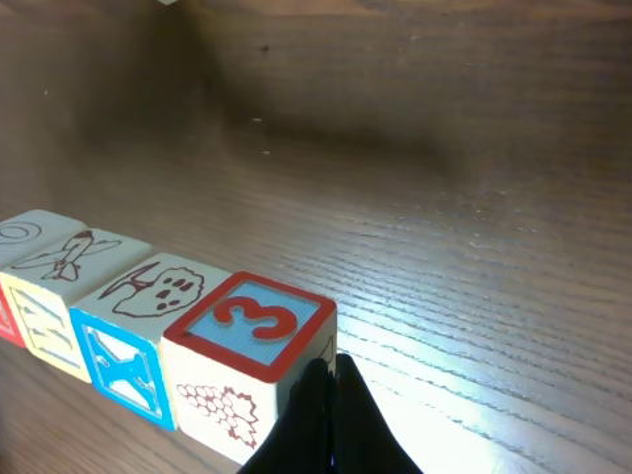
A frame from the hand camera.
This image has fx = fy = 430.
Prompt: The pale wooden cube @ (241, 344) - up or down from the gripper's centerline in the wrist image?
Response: up

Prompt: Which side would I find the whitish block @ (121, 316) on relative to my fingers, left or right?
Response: left

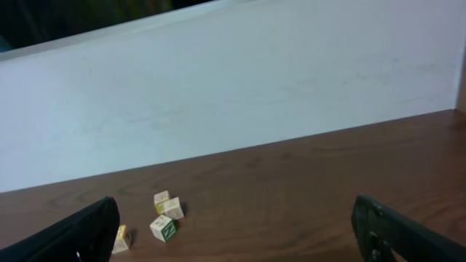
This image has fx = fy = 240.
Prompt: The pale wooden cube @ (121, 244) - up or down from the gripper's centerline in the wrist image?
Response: down

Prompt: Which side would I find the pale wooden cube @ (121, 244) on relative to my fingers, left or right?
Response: left

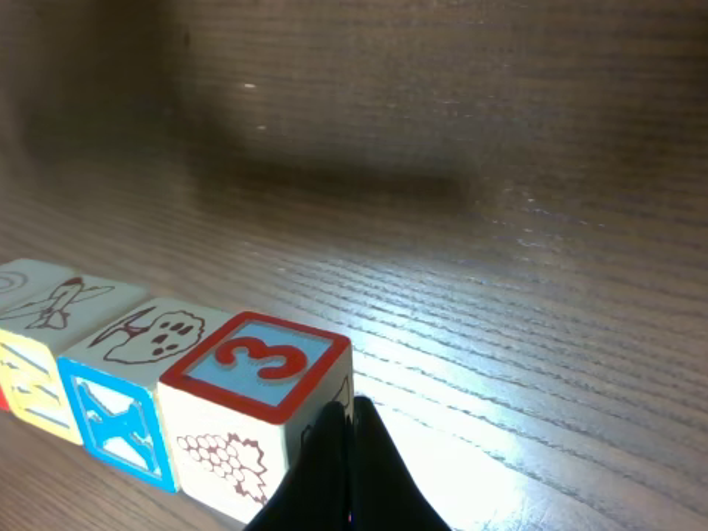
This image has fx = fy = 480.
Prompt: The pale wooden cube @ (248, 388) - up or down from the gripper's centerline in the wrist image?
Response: up

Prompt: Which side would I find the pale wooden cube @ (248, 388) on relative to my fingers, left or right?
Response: left

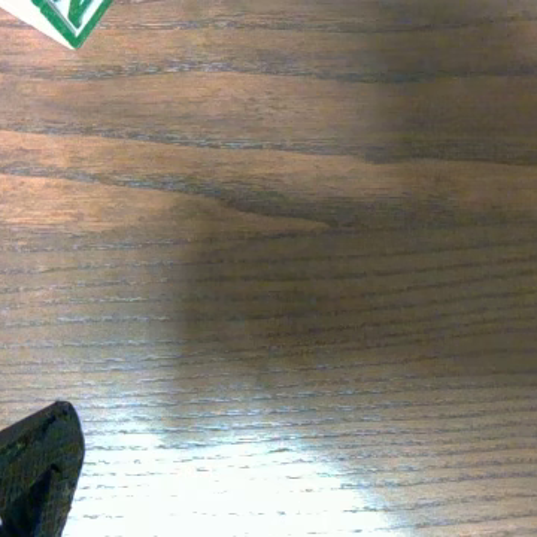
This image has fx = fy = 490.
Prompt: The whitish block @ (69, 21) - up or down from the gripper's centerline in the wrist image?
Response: up

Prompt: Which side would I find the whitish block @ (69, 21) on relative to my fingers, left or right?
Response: left

